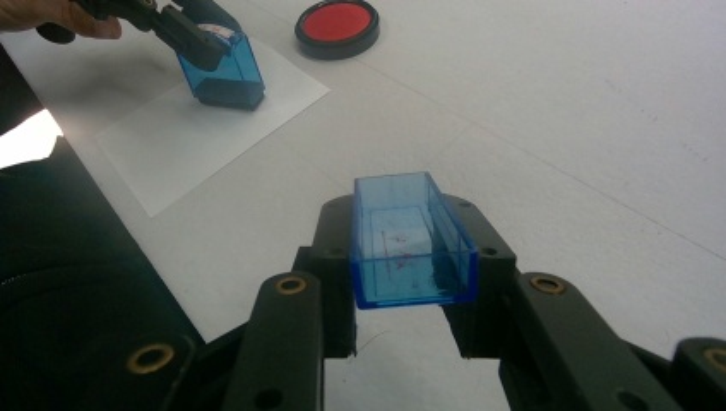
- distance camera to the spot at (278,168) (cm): 24
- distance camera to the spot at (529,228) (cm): 19
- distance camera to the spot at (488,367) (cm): 16
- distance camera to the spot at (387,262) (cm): 8
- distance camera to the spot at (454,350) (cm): 17
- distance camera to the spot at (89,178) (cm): 25
